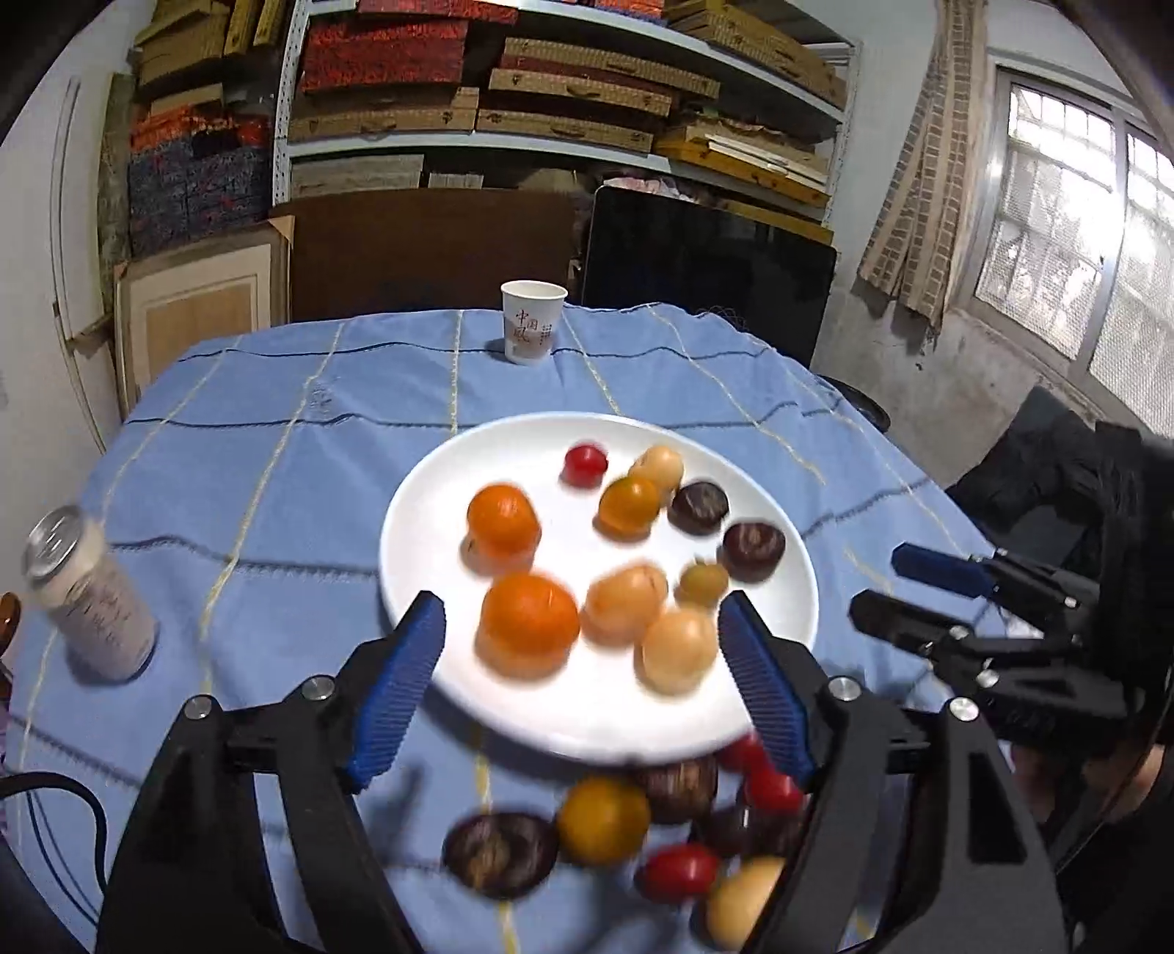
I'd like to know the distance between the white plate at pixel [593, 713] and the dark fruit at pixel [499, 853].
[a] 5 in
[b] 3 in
b
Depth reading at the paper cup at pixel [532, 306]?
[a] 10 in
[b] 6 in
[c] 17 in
c
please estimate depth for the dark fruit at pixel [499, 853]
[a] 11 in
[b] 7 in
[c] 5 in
c
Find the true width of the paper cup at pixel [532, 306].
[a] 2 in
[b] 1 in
a
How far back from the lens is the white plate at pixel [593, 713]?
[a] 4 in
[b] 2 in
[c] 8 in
c
